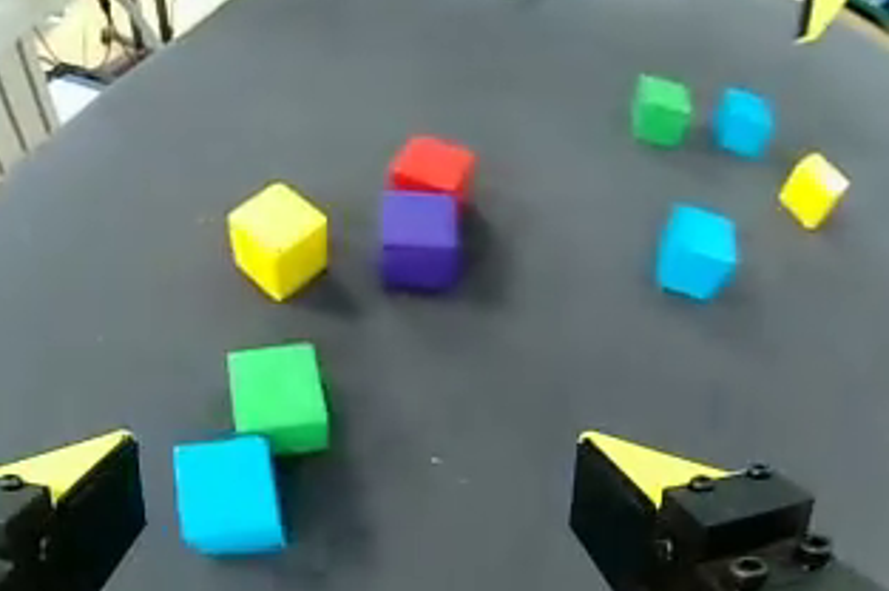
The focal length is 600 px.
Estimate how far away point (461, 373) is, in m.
0.23
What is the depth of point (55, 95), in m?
1.00
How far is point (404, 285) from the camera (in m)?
0.26
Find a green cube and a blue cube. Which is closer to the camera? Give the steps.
Green cube: pixel (279, 396), depth ≈ 19.1 cm
Blue cube: pixel (231, 492), depth ≈ 16.7 cm
Depths: 16.7 < 19.1
Closer: blue cube
